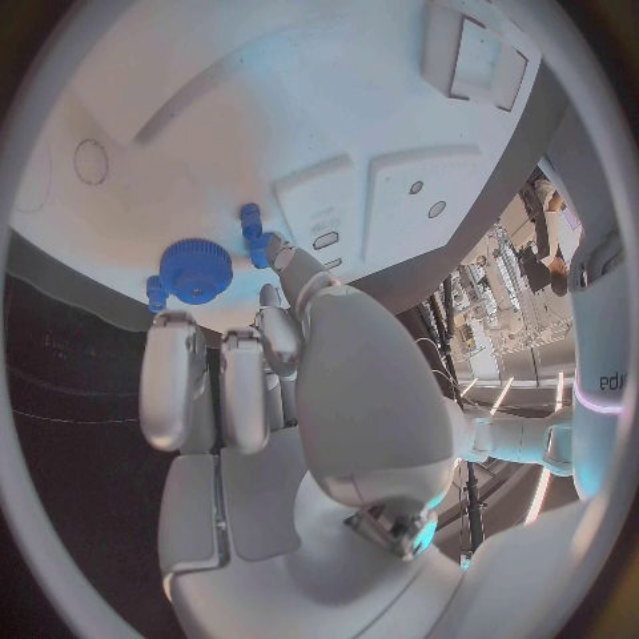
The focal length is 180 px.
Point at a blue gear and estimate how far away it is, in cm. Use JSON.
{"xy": [196, 269], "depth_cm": 11.5}
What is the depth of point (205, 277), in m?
0.12
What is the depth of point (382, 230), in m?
0.16
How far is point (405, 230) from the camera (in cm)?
17.2
